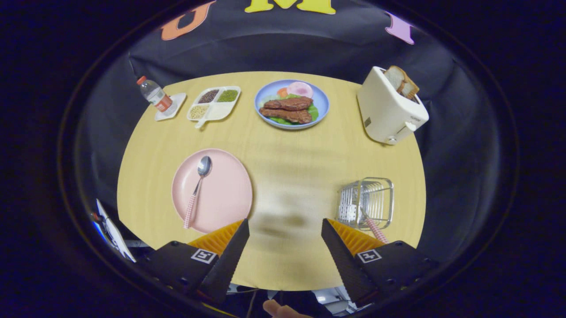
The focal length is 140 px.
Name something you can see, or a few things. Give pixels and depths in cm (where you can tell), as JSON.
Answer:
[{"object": "checked handle", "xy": [376, 229]}, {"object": "bottle", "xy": [154, 95]}, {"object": "pink plate", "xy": [225, 194], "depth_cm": 28.5}, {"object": "round table", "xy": [300, 176], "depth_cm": 31.1}, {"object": "wire cutlery holder", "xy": [367, 201]}, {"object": "spoon", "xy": [197, 188], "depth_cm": 28.6}]

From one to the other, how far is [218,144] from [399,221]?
542 millimetres

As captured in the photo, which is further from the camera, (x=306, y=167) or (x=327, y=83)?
(x=327, y=83)

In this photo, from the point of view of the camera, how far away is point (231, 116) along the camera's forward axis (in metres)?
0.365

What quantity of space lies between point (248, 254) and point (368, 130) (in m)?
0.465

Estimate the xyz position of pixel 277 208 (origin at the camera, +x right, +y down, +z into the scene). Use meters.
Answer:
(-0.019, 0.113, 0.285)

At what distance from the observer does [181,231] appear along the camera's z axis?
0.801ft

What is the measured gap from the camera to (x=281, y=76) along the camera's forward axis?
17.23 inches

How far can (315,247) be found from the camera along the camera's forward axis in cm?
25.1

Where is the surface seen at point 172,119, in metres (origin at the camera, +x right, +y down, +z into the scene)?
(-0.407, -0.174, 0.359)

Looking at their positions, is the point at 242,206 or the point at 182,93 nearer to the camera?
the point at 242,206

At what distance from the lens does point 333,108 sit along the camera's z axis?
38.6cm

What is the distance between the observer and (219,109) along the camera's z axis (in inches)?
13.98

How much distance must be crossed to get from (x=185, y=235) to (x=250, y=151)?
31.0 centimetres

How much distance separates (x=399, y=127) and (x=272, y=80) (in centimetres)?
43.8

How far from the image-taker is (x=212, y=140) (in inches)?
13.28

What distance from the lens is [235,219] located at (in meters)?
0.262

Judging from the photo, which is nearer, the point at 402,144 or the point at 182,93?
the point at 402,144
